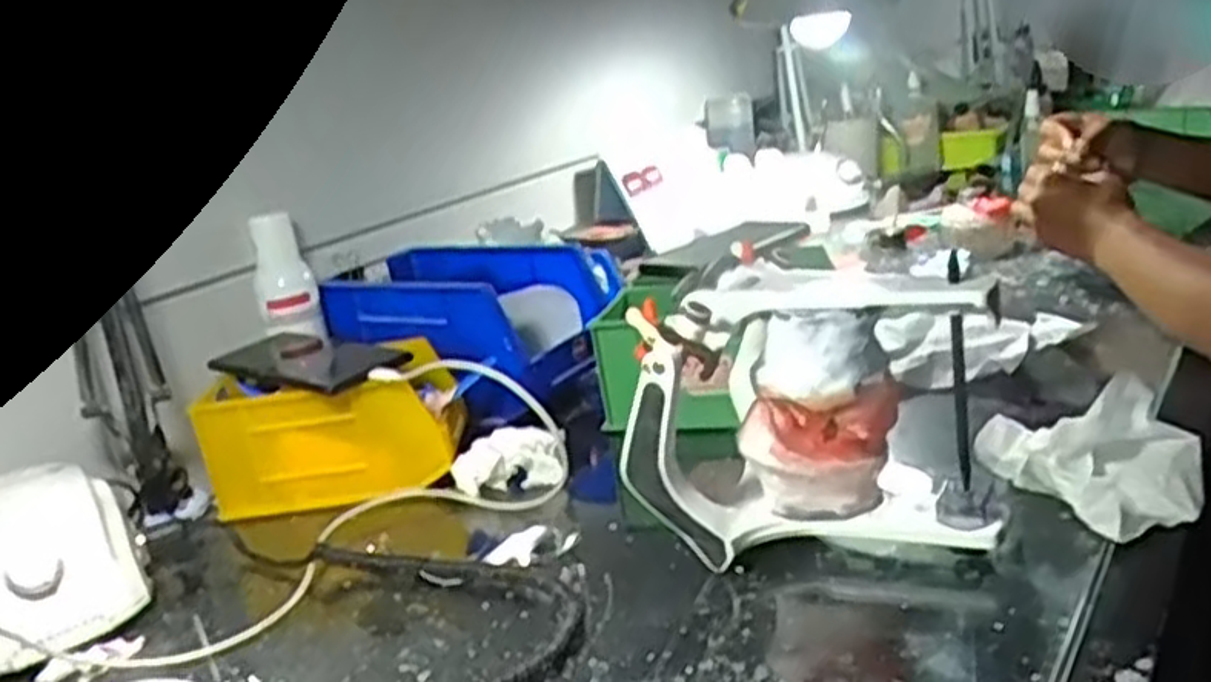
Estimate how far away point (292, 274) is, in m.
0.82
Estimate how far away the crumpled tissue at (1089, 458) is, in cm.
56.1
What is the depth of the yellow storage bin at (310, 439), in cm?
74.8
